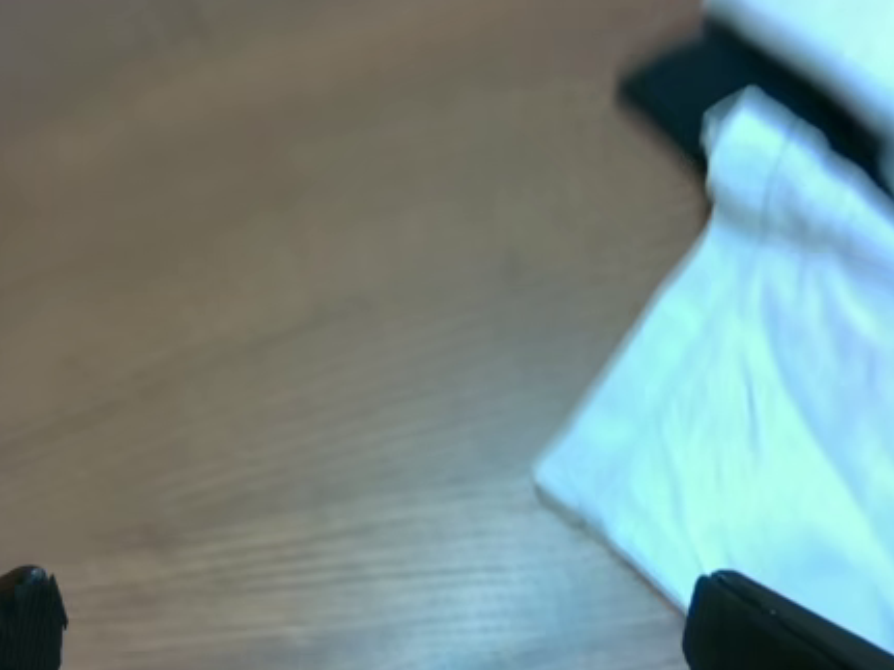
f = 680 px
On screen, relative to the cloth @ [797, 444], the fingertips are lower.
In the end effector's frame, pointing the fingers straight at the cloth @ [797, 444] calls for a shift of 6.7 inches to the right and 2.9 inches down.
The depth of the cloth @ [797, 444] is 10.7 inches.
